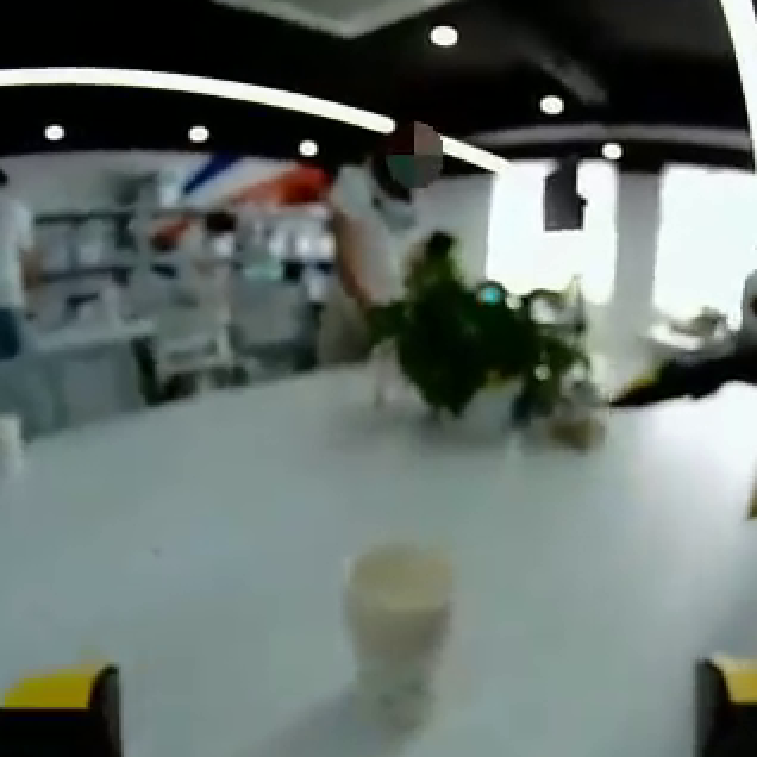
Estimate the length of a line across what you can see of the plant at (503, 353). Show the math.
True span ≈ 32.4 cm
Endpoints: (398, 301), (562, 383)
Span in the image = √((562 - 398)² + (383 - 301)²) = 183 px
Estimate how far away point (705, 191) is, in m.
3.903
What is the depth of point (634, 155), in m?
4.272
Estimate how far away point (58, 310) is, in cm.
375.8
